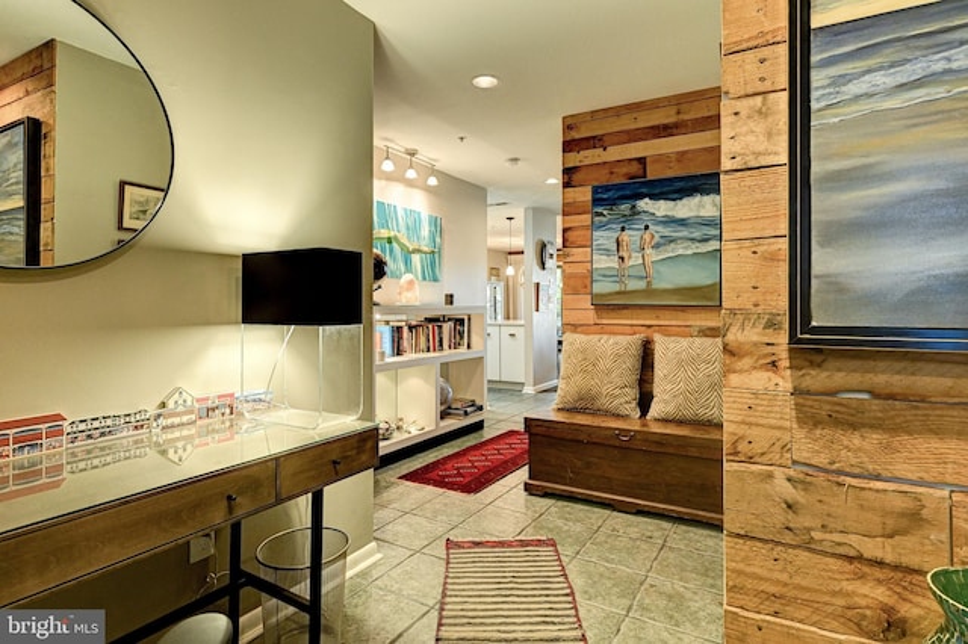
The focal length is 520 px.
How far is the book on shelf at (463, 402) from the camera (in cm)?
521.1
